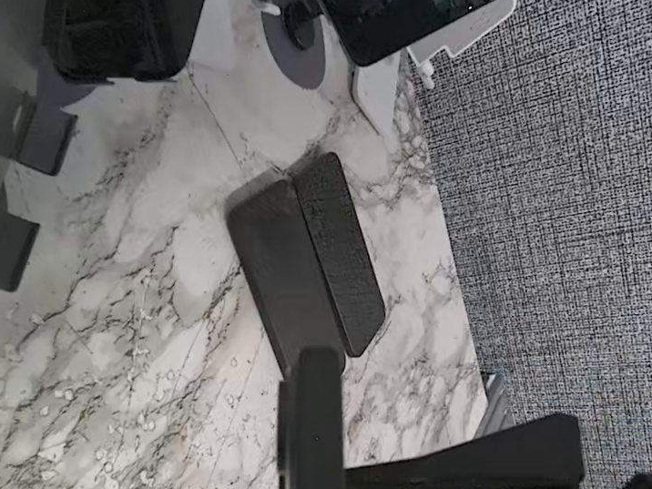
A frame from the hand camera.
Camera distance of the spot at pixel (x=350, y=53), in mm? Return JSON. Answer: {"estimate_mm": 465}
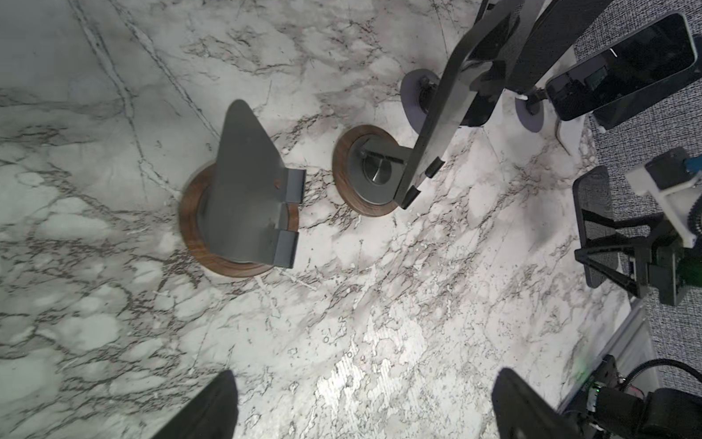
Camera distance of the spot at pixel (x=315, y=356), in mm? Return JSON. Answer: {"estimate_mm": 280}
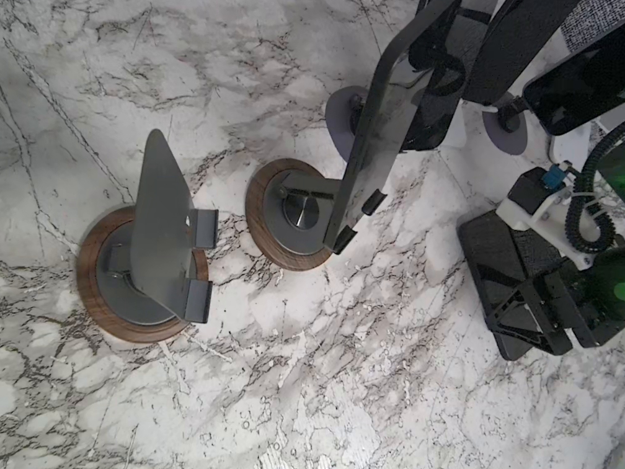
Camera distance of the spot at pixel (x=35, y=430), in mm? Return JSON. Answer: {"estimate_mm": 224}
